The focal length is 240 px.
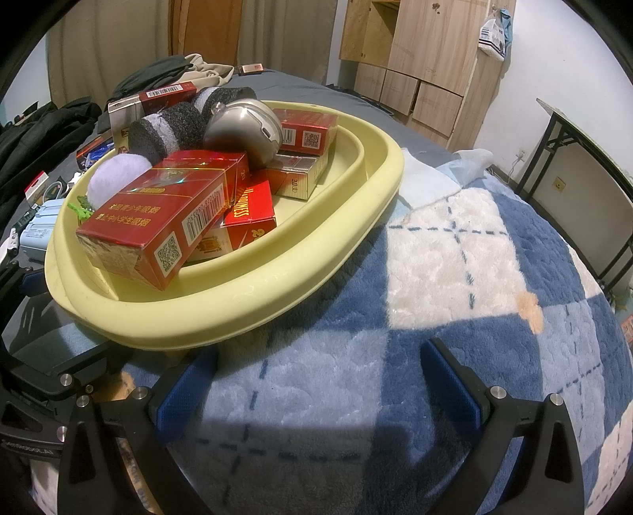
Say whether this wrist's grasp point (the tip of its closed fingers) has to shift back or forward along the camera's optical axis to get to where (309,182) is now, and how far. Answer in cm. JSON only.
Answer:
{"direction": "forward", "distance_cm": 4.7}

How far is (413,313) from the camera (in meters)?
0.126

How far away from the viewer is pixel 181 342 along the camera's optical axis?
0.080 metres

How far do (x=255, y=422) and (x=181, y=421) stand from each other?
33mm

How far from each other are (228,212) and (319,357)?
0.092 meters

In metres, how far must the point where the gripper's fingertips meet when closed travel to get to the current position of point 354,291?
0.030

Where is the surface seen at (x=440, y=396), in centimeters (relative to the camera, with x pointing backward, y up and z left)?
(-8.7, -5.6, -5.3)

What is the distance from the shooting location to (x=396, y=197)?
0.617 feet

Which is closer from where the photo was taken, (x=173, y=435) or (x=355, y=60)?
(x=173, y=435)

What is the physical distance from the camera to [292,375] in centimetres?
10.5

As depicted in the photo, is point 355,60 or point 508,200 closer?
point 508,200

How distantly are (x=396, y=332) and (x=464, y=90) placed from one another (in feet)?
5.818

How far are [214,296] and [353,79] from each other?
2441 millimetres

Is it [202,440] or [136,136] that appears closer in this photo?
[202,440]

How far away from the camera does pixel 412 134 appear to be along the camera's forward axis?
291 millimetres

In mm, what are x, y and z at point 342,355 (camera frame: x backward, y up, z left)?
(-112, -42, -11)

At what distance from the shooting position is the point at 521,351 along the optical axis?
10.6 centimetres

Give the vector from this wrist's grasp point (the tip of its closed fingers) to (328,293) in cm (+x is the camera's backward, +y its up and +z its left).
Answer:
(-0.3, 2.2, -0.4)

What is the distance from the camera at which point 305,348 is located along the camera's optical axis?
0.114 meters

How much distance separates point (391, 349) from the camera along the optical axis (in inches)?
4.47

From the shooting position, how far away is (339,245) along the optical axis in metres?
0.110

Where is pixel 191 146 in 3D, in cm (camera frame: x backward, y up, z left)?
(-17.1, 10.1, 10.6)

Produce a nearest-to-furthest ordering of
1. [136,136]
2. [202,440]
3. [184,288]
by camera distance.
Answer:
1. [202,440]
2. [184,288]
3. [136,136]

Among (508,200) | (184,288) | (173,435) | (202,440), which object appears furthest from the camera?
(508,200)

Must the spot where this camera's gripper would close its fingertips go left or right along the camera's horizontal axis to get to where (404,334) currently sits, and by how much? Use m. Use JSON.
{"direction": "right", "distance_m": 0.043}

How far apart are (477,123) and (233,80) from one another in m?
1.785

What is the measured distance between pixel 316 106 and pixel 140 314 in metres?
0.283
